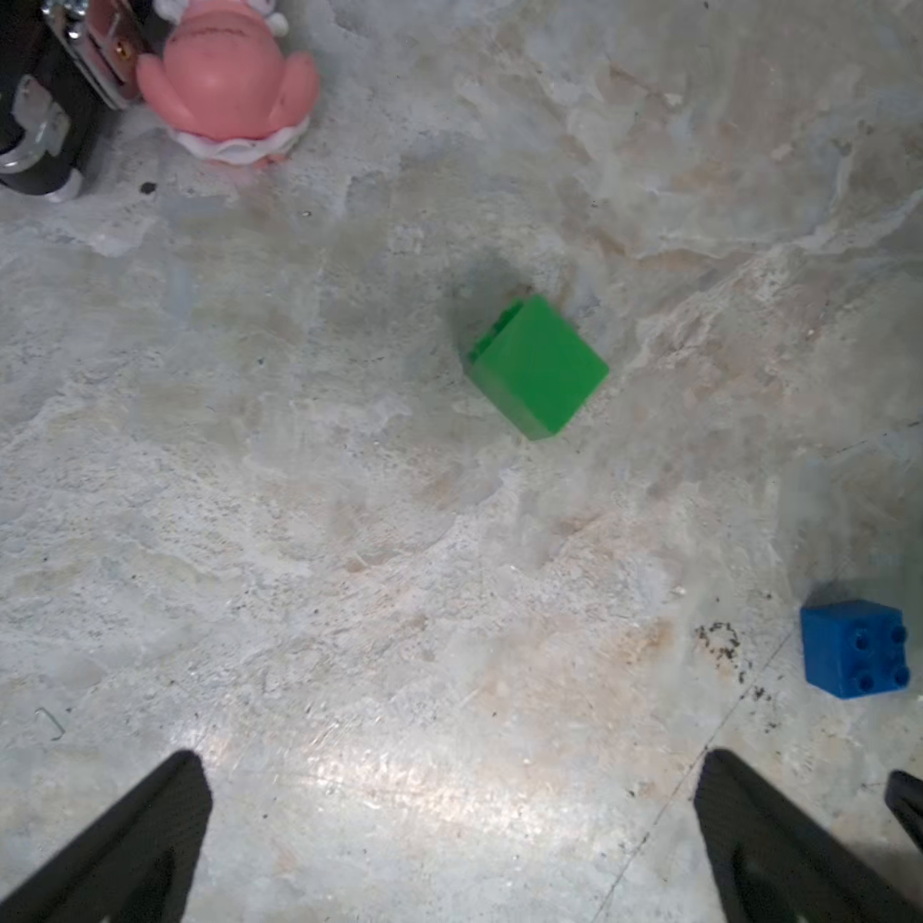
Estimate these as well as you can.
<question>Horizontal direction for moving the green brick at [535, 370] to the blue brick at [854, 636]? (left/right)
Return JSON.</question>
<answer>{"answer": "right"}</answer>
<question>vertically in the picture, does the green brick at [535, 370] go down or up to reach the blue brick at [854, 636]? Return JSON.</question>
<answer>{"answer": "down"}</answer>
